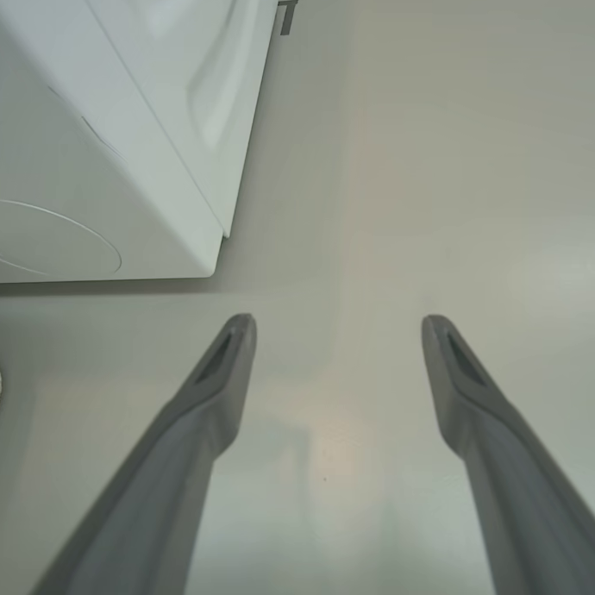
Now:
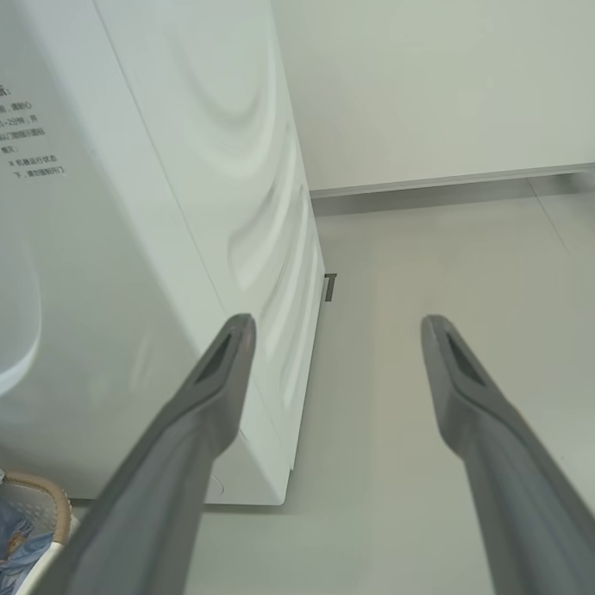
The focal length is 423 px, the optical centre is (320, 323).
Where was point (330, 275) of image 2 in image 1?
[288, 2]
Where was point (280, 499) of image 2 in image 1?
[208, 271]
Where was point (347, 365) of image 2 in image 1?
[306, 110]
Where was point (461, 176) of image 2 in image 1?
out of view
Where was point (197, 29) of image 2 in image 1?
out of view
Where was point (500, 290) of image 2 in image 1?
[527, 8]
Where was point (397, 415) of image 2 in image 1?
[374, 168]
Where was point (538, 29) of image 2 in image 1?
out of view
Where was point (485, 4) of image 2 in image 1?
out of view
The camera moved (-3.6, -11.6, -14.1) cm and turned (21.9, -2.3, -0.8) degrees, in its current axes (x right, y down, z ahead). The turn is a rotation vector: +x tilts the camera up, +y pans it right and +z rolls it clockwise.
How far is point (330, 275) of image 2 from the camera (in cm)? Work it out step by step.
In image 1: (288, 2)
Lens distortion: too large to triangulate
Depth ≈ 90.6 cm
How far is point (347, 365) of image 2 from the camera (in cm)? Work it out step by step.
In image 1: (306, 110)
Lens distortion: small
Without the rotation = (306, 110) rotated by (-21.9, 2.3, 0.8) degrees = (325, 287)
Disparity in y = 287 - 365 = -78 px
Pixels from centre = 287 - 323 = -36 px
Depth = (focal length * move down - pixels from centre * move ahead) / disparity = (423 * (-11.6) - (-36) * (-14.1)) / (-78) = (-4906.8 - 507.6) / (-78) = -5414.4 / (-78) = 69.4 cm
